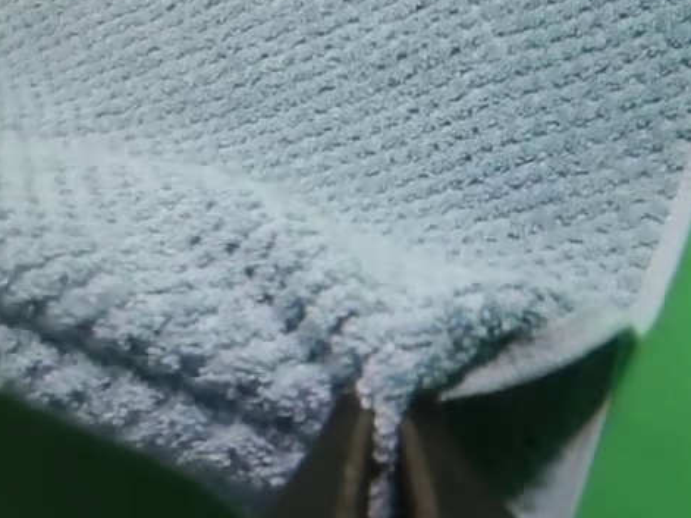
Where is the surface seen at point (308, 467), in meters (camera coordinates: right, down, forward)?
(-0.005, 0.026, 0.093)

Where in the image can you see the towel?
(355,100)

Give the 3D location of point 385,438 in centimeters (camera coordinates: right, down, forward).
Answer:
(0.6, 2.6, 10.8)

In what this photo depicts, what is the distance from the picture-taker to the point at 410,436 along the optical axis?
0.101 meters

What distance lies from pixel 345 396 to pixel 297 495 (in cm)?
3.0

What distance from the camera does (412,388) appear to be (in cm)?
11.2

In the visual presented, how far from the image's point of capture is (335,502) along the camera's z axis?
0.278 ft

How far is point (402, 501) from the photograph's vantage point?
97 mm

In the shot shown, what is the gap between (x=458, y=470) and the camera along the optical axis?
0.092 m

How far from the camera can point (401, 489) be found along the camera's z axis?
97 mm

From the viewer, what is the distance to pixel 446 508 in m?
0.083

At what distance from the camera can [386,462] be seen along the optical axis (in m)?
0.107
